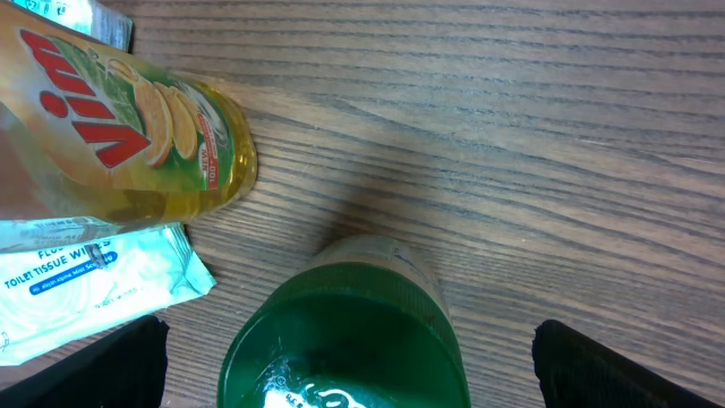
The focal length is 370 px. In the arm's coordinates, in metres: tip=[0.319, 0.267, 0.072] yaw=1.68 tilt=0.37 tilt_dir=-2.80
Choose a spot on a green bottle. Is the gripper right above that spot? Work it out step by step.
Green bottle: pixel (339, 339)
Where the gripper would land: (358, 337)
Offset right in the picture ≈ -0.004 m
Offset up in the picture ≈ 0.002 m
Picture right, in the arm's axes = (cos(yaw), sin(yaw)) = (cos(1.68), sin(1.68)) = (-0.109, 0.994)
Picture up, in the arm's axes = (-sin(yaw), cos(yaw)) = (-0.994, -0.109)
Move = offset right · picture right + offset up · picture up = -0.004 · (-0.109, 0.994) + 0.002 · (-0.994, -0.109) = (-0.002, -0.004) m
New position = tip + move = (0.319, 0.267) + (-0.002, -0.004) = (0.317, 0.263) m
Distance to move = √((-0.002)² + (-0.004)²) = 0.004 m
Lined up (within 0.02 m)? 0.004 < 0.02, so yes
